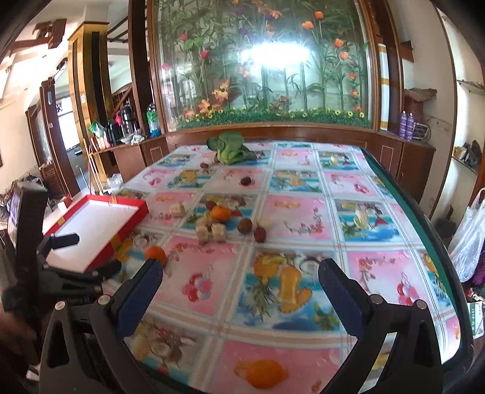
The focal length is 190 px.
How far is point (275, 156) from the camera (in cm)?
55.8
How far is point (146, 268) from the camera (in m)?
0.09
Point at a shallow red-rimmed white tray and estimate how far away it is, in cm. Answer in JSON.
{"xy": [102, 220], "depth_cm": 34.0}
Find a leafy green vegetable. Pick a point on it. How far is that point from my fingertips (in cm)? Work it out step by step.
Where the fingertips would meet: pixel (241, 256), depth ≈ 12.9 cm
Leafy green vegetable: pixel (229, 148), depth ≈ 52.3 cm
Forward = object depth - fingertip depth = 52.3 - 12.9 = 39.4 cm
Right of the fingertips ≈ -3.0 cm
Down from the fingertips ≈ -20.0 cm
Straight-line distance = sqrt(forward^2 + right^2 + down^2) = sqrt(39.4^2 + (-3.0)^2 + (-20.0)^2) = 44.3 cm
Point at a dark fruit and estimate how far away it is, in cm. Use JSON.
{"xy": [245, 226], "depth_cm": 28.1}
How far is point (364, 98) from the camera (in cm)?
98.5
